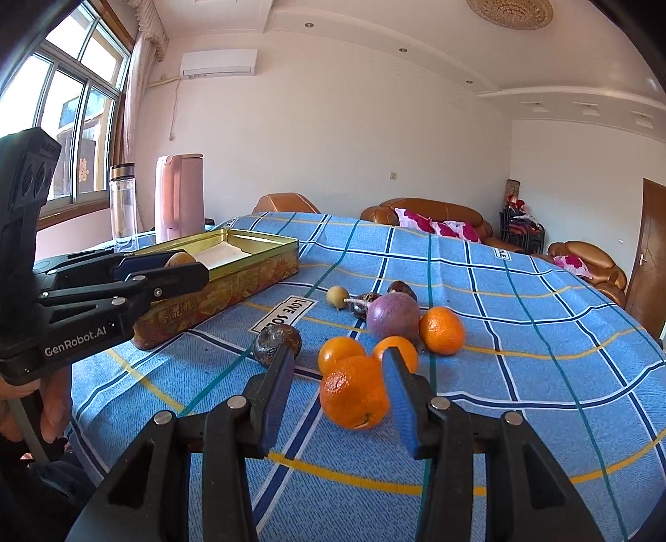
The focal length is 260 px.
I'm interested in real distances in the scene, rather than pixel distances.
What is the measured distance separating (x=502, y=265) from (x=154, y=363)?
53.4cm

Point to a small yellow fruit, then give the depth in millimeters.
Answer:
(337, 296), 292 millimeters

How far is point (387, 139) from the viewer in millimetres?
2638

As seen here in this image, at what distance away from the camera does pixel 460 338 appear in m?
0.21

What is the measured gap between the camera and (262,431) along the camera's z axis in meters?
0.06

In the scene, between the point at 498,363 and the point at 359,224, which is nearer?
the point at 498,363

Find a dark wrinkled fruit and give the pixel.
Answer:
(277, 339)

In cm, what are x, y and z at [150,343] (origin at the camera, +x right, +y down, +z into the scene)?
(-17.5, 5.3, 19.0)

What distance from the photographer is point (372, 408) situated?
11.9cm

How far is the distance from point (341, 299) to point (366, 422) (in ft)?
0.58

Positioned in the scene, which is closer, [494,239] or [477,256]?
[477,256]

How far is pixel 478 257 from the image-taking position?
16.81 inches

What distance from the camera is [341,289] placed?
297 mm

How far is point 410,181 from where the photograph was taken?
2.94m

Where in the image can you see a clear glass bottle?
[123, 207]

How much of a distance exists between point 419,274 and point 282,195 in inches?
56.52

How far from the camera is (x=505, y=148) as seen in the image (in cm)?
323.5

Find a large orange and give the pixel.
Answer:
(355, 398)

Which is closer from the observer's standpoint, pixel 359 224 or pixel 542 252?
pixel 359 224

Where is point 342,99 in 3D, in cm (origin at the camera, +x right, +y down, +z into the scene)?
(7.5, -208.4, 228.5)

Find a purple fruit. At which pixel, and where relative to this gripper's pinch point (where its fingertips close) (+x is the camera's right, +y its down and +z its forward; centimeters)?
(393, 317), offset (4.8, -1.1, 8.4)

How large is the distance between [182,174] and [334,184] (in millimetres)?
2394
